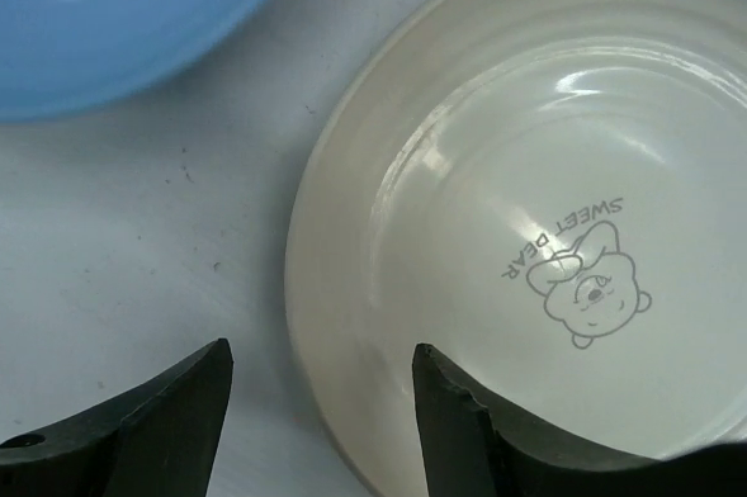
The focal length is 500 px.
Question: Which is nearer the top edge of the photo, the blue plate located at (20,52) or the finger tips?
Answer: the blue plate located at (20,52)

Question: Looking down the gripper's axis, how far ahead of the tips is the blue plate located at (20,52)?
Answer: 8.2 cm

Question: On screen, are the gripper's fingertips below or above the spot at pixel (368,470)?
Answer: above

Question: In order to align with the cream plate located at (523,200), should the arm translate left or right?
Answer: right

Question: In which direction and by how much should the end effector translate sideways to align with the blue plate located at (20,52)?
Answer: left 9.9 cm

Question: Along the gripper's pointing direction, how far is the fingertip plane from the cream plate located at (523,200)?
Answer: 5.0 cm

